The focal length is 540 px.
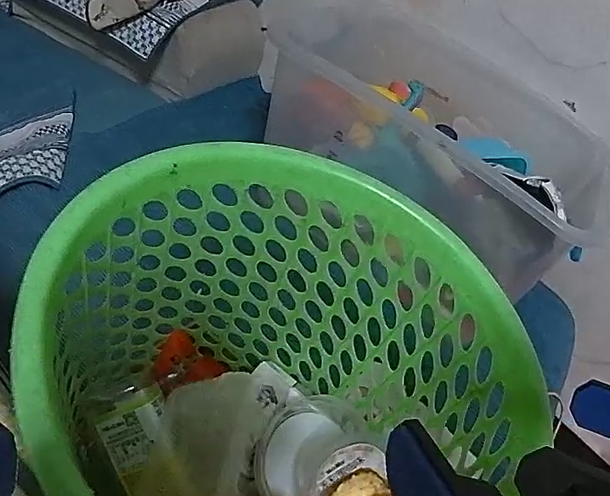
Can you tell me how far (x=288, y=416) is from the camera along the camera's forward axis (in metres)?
0.355

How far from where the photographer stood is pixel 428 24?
0.785m

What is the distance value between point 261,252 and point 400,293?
3.71 inches

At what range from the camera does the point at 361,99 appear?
21.26 inches

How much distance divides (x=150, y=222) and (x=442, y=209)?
0.381 metres

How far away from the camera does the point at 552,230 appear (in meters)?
0.495

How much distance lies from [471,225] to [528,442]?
13.80 inches

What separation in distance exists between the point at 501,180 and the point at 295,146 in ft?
0.861

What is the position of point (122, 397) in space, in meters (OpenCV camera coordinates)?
(-0.106, 0.088, 0.296)

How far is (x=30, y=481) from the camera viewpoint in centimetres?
15.5

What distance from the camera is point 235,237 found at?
0.338 m

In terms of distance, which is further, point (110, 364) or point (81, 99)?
point (81, 99)

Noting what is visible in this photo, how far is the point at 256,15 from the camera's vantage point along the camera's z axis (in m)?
0.909

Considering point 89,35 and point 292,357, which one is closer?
point 292,357

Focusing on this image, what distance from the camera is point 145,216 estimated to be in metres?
0.279

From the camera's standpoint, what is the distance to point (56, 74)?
0.852 metres

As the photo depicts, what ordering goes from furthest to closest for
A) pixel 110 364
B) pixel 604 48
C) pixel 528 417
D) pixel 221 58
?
pixel 221 58
pixel 604 48
pixel 110 364
pixel 528 417

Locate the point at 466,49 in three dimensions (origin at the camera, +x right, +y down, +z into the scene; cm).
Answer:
(25.8, -30.2, 76.8)

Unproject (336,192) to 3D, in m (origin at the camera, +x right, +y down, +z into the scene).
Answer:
(0.019, -0.034, 0.328)

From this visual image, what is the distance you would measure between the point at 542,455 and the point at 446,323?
19.5cm

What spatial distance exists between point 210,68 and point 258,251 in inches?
24.50

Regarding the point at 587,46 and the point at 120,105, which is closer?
the point at 587,46

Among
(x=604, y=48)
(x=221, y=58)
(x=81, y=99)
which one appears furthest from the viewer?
(x=221, y=58)
